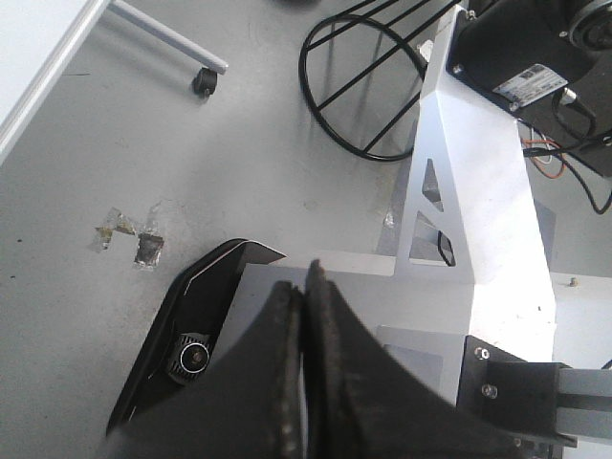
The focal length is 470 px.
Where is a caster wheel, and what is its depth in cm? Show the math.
Position in the image: (203, 82)
Endpoints: (198, 95), (211, 70)
Apparent size = √((211 − 198)² + (95 − 70)²) = 28 px
Physical size ≈ 6.1 cm
Distance = focal length × physical size ÷ apparent size = 470 × 6.1 ÷ 28 = 102.4 cm
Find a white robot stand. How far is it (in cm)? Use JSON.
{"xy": [469, 191], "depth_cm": 44.2}
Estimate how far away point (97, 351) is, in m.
0.860
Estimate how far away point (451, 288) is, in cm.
50.0
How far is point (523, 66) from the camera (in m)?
0.391
